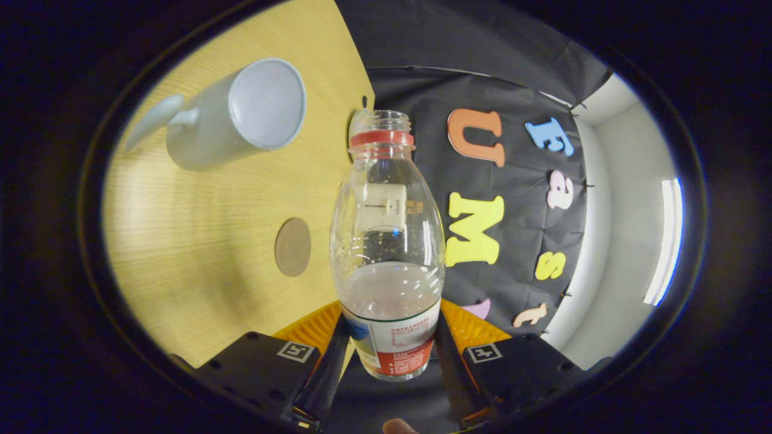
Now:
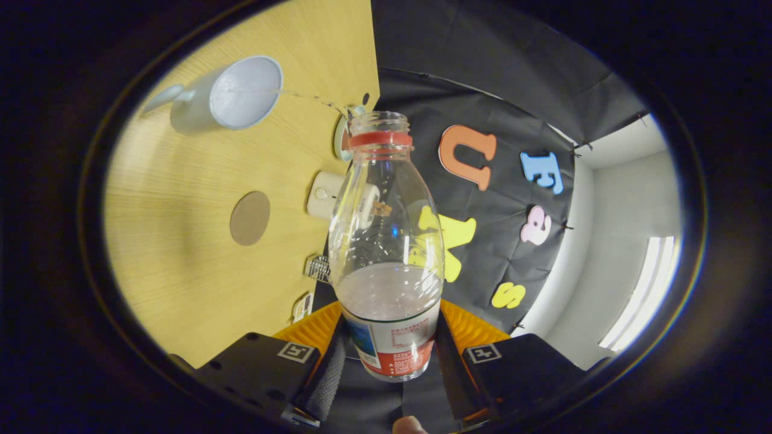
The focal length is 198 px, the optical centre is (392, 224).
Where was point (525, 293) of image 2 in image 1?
[565, 259]
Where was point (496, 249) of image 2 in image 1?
[528, 222]
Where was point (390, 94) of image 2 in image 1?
[386, 92]
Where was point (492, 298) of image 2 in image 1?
[535, 271]
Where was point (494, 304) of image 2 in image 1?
[538, 276]
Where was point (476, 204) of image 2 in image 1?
[498, 181]
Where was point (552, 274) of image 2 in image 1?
[586, 235]
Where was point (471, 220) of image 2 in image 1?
[498, 198]
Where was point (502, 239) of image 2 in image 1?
[531, 210]
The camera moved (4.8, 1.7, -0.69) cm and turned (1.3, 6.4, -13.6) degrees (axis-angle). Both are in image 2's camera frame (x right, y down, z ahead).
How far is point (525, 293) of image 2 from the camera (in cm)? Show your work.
In image 1: (565, 259)
Lens distortion: too large to triangulate
Depth by eye ≈ 100.2 cm
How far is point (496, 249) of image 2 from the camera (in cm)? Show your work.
In image 1: (528, 222)
Lens distortion: too large to triangulate
Depth by eye ≈ 93.2 cm
